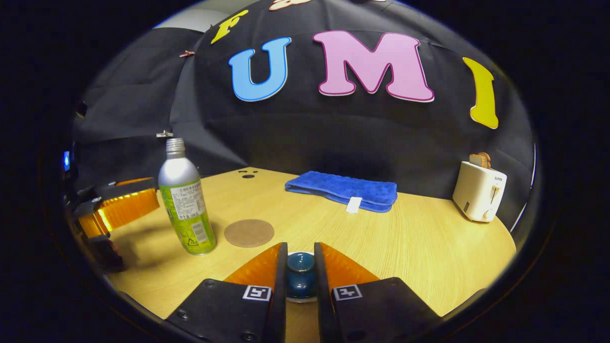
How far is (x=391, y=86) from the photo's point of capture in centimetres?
40.0

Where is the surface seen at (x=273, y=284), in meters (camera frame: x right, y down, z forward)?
(-0.018, 0.076, 0.072)

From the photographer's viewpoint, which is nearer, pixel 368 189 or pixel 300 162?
pixel 368 189

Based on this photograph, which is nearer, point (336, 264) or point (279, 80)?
point (336, 264)

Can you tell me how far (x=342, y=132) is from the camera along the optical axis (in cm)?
56.0

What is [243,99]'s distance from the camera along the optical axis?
2.222 ft

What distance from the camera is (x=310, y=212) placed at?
16.48 inches

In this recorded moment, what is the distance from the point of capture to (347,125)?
0.54 m

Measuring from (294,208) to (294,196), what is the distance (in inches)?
3.65

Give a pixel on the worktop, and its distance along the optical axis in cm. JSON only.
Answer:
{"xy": [429, 242], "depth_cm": 23.5}

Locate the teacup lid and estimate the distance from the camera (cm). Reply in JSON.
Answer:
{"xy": [299, 273], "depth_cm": 9.5}

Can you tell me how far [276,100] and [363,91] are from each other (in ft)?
1.17

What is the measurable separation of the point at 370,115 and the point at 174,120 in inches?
42.64

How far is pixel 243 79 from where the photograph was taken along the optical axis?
622 millimetres

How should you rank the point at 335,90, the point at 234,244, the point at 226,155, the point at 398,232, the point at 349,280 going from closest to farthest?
the point at 349,280
the point at 234,244
the point at 398,232
the point at 335,90
the point at 226,155

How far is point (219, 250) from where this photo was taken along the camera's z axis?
0.760ft

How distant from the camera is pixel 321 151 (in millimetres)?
636

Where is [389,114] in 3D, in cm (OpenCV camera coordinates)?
(28.1, -21.4, 45.2)

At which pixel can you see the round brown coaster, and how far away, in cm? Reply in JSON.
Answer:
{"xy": [249, 233], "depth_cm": 29.8}

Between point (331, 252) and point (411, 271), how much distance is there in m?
0.20
